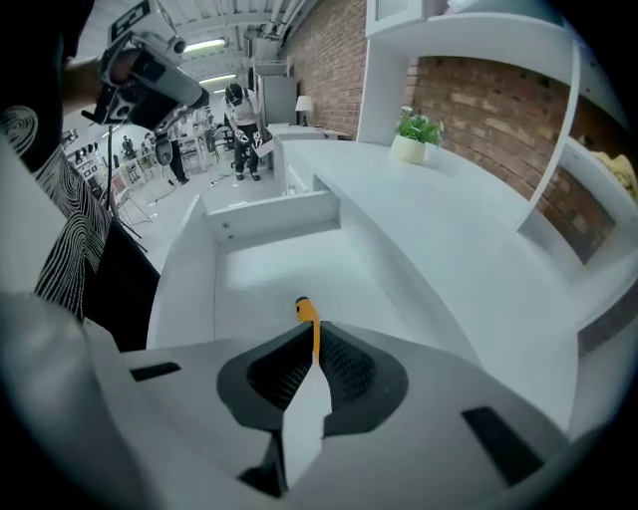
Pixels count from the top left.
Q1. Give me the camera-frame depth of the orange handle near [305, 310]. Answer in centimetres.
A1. ~20.1 centimetres

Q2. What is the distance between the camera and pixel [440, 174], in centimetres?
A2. ~37.3 centimetres

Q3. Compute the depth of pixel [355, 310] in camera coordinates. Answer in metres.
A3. ~0.230 metres

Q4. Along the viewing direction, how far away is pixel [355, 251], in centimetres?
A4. ~31.0 centimetres

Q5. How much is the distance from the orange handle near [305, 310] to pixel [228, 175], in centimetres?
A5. ~293.5 centimetres

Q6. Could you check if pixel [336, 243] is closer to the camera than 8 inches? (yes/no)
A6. No

